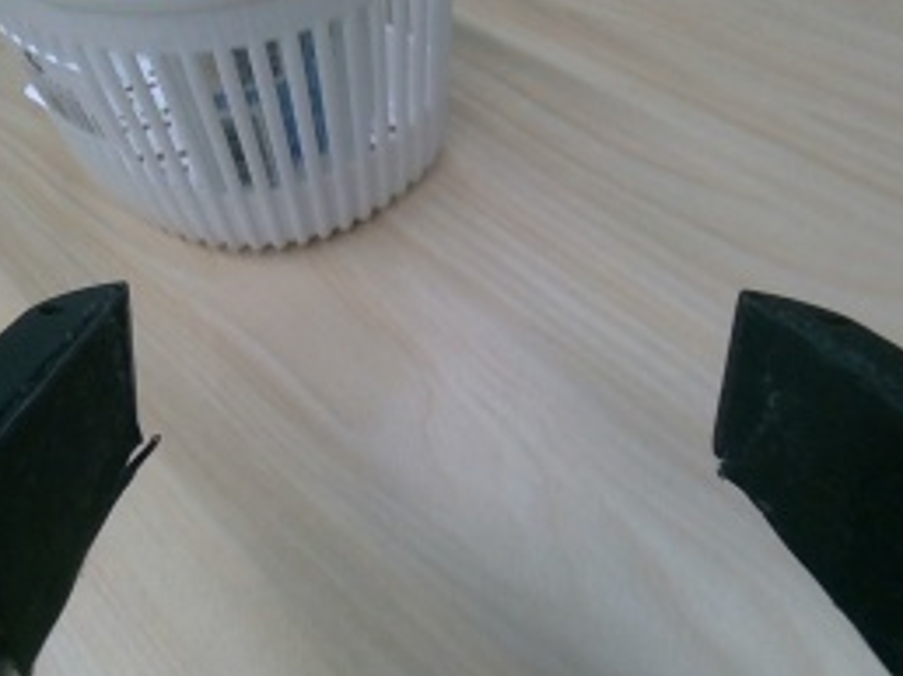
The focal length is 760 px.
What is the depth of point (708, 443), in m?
0.196
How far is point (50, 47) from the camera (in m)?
0.195
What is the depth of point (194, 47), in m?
0.179
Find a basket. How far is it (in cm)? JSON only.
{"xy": [236, 89], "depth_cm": 19.0}
